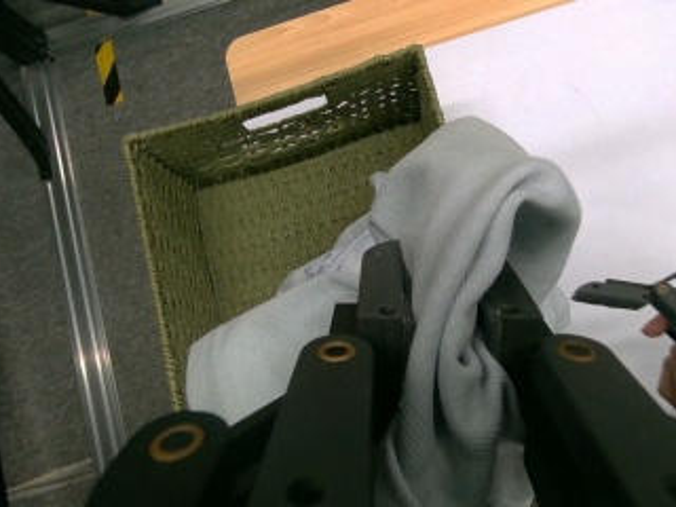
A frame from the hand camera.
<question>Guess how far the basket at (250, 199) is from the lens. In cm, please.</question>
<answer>I'd estimate 48.7 cm.</answer>
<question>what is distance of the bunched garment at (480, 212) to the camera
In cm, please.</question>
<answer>8.6 cm, roughly.</answer>
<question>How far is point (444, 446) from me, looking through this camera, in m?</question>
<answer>It's roughly 0.082 m from the lens.</answer>
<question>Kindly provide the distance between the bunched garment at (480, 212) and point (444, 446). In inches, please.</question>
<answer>Straight line: 1.7 in.</answer>
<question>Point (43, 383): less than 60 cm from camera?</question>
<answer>no</answer>
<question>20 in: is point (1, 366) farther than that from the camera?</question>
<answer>yes</answer>
